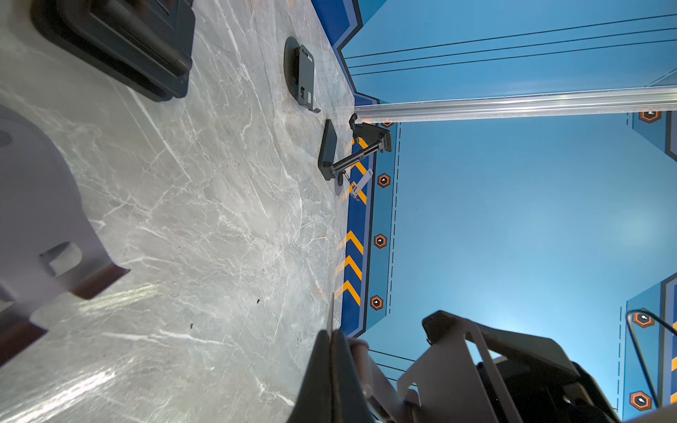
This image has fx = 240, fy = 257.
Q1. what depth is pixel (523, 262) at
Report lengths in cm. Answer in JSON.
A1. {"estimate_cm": 67.5}

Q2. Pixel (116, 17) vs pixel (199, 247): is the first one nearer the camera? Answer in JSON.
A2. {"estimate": true}

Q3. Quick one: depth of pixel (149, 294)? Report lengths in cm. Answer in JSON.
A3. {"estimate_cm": 17.5}

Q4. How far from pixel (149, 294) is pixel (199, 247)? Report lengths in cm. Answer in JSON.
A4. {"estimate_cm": 5.1}

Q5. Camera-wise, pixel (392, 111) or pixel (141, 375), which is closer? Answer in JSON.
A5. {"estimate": "pixel (141, 375)"}

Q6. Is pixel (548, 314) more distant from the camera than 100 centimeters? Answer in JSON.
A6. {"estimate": false}

